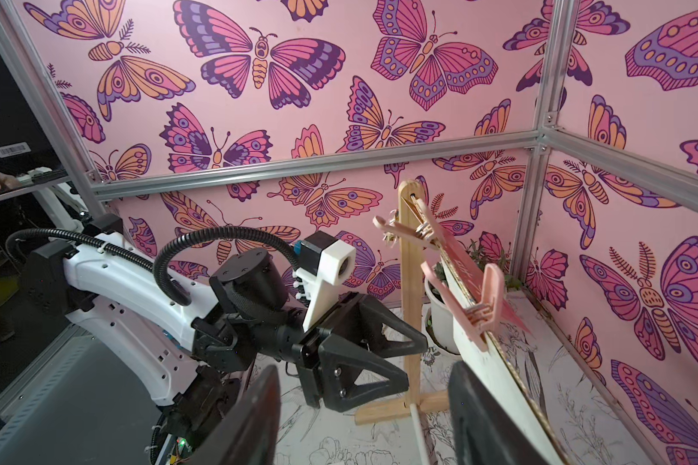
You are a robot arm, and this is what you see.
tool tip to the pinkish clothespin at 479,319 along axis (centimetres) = 6.2
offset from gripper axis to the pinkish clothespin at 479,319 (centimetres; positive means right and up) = 6.5, -3.7
